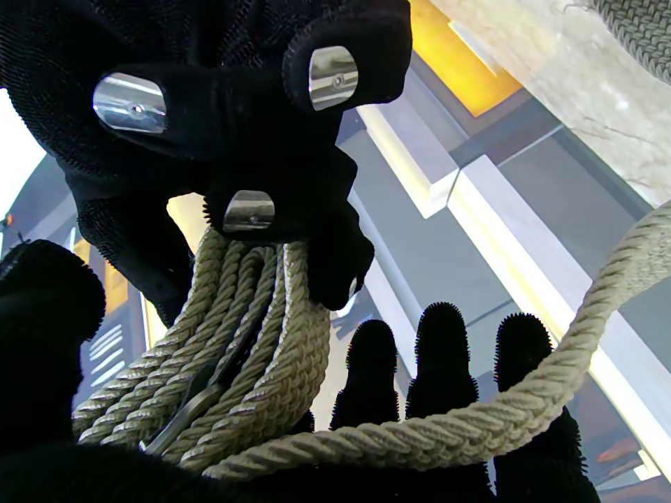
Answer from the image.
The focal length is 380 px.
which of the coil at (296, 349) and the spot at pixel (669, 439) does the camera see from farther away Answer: The spot at pixel (669, 439).
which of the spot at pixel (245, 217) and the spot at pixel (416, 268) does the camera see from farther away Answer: The spot at pixel (416, 268).
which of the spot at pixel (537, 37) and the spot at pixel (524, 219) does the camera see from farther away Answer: The spot at pixel (524, 219).
